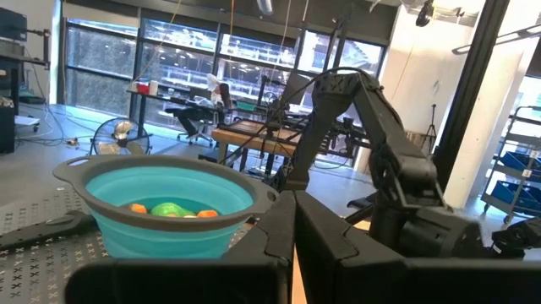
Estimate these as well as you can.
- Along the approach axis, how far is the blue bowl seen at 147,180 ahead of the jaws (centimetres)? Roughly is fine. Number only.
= 25
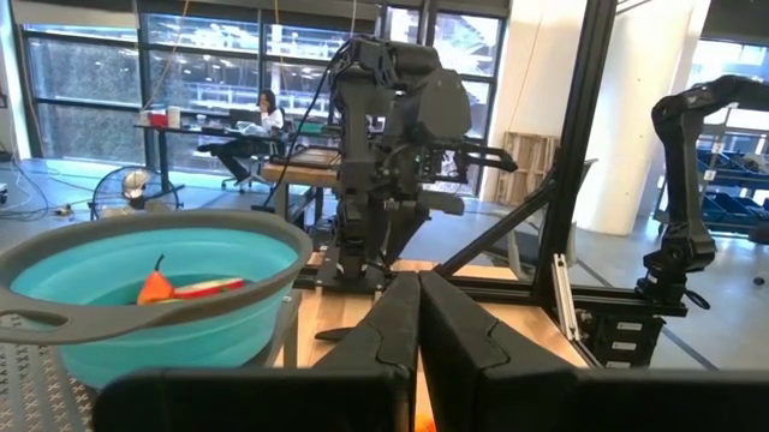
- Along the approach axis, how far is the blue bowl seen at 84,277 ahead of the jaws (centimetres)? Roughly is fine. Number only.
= 17
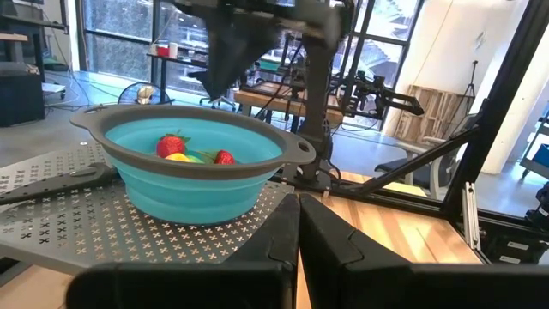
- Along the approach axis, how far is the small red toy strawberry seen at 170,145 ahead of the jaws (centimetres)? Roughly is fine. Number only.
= 20
